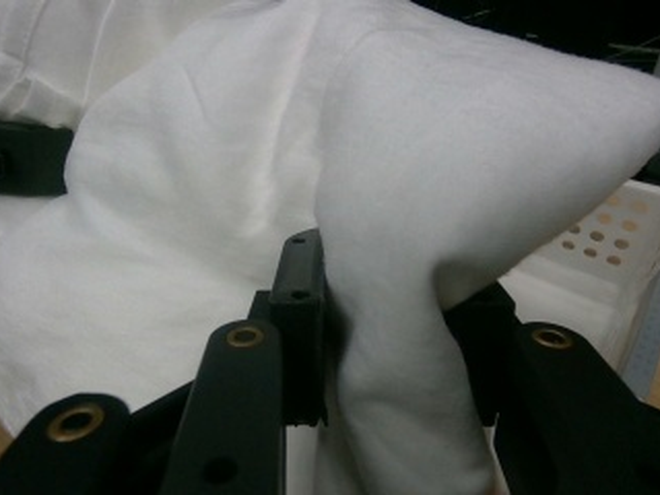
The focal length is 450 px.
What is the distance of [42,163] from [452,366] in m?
0.143

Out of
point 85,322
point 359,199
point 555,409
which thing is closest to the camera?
point 555,409

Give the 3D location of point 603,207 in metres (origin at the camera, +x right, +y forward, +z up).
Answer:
(0.178, 0.292, 0.026)

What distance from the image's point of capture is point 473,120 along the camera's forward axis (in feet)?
0.214

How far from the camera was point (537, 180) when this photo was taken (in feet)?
0.202

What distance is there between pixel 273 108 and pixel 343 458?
0.082 metres

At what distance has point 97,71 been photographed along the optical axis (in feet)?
0.522

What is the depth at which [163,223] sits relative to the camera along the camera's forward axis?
12.4cm

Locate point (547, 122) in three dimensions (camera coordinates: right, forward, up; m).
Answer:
(0.030, 0.061, 0.017)

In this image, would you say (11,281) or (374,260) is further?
(11,281)

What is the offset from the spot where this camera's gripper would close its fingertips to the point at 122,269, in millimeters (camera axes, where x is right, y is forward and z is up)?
(-63, 7, 1)

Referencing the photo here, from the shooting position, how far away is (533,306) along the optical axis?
31.6cm

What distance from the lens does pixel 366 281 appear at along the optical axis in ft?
0.249

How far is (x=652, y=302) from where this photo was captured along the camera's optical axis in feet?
0.700

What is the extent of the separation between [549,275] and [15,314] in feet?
1.064

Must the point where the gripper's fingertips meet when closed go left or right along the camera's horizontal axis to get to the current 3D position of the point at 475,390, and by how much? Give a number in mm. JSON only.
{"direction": "right", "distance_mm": 18}

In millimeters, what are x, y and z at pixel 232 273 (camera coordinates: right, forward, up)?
(-26, 117, -7)

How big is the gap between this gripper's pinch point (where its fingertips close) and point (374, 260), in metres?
0.038

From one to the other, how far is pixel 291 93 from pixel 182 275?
0.176 feet

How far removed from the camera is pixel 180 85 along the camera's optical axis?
0.125 metres

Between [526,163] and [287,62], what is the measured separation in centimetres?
6.9

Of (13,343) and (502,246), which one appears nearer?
(502,246)

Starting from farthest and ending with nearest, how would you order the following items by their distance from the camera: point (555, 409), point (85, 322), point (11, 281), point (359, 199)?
point (11, 281) > point (85, 322) > point (359, 199) > point (555, 409)

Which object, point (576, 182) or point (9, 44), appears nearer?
point (576, 182)

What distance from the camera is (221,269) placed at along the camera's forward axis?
118 millimetres

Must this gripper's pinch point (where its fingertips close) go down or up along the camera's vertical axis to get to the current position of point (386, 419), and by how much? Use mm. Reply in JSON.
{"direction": "down", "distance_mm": 23}
